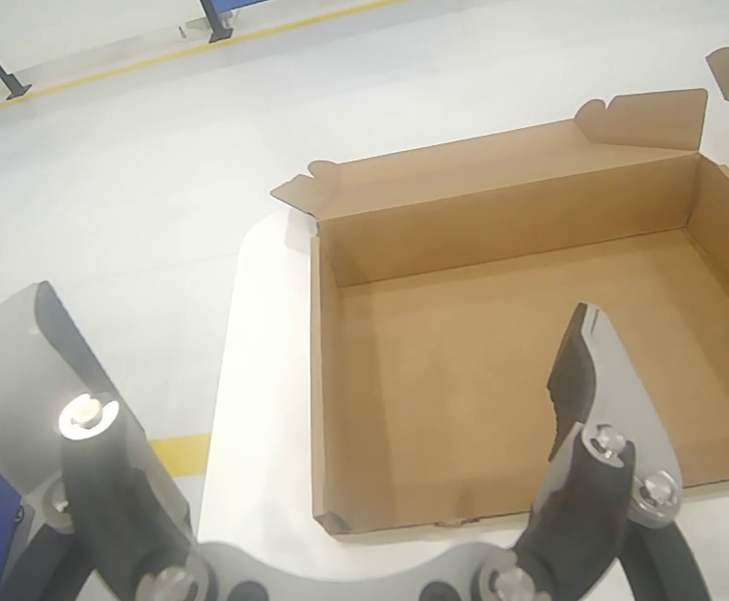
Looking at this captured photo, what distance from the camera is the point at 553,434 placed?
303mm

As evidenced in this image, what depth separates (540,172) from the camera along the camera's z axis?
1.237ft

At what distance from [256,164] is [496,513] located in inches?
72.18

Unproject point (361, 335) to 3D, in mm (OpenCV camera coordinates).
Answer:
(-2, 29, 377)

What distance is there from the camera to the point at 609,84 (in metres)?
1.764

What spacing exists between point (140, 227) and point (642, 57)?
2163 millimetres

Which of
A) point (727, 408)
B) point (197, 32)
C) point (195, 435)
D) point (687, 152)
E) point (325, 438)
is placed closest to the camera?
point (325, 438)

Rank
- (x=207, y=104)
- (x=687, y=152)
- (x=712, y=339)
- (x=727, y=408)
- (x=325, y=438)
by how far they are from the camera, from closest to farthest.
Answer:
(x=325, y=438), (x=727, y=408), (x=712, y=339), (x=687, y=152), (x=207, y=104)

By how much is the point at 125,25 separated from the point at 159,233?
6.392 feet

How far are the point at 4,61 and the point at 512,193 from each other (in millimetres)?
3851

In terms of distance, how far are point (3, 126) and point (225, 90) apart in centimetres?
156.1

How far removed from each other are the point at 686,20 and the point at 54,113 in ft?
11.117

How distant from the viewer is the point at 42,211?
6.543 ft

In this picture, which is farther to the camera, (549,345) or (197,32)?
(197,32)

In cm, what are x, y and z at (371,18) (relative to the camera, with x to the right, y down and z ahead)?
(4.0, -162.4, 255.5)

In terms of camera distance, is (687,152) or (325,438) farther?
(687,152)

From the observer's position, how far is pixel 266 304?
0.416 metres

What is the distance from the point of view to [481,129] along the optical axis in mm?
1745

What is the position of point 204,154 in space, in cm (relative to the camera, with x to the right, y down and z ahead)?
(-72.2, -66.2, 201.9)

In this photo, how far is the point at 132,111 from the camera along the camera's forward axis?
2426 millimetres

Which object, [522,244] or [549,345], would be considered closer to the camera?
[549,345]

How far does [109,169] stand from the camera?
209.5 cm

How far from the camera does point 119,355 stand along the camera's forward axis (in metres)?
1.416
